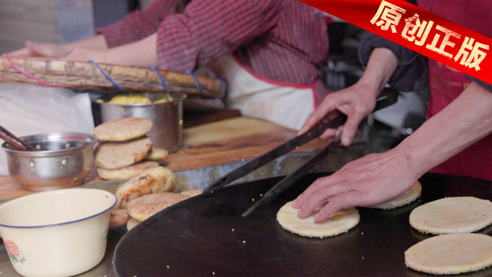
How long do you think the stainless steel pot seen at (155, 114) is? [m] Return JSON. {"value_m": 0.177}
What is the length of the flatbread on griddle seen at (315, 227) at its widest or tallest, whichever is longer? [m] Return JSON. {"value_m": 0.123}
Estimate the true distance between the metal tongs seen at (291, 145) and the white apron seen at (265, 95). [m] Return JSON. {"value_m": 0.550}
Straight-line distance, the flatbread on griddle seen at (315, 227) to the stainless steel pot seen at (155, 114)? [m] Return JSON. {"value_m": 0.477}
